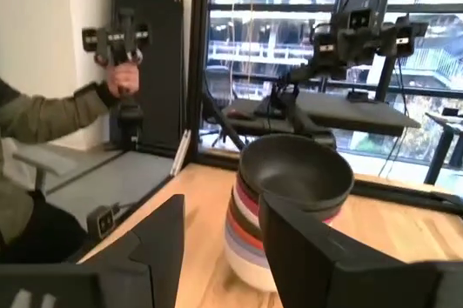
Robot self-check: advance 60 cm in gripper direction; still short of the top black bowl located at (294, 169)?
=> No.
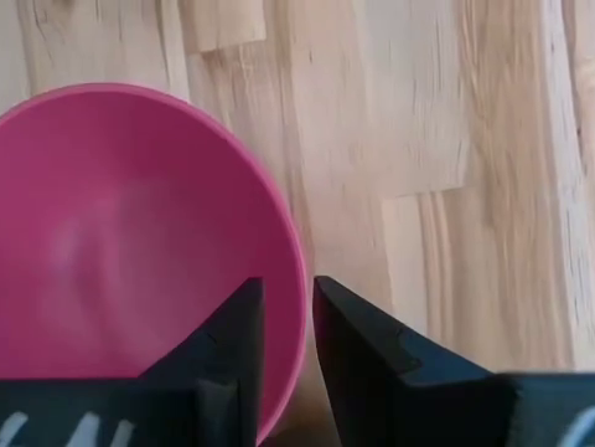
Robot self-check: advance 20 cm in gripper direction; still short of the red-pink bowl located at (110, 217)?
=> No.
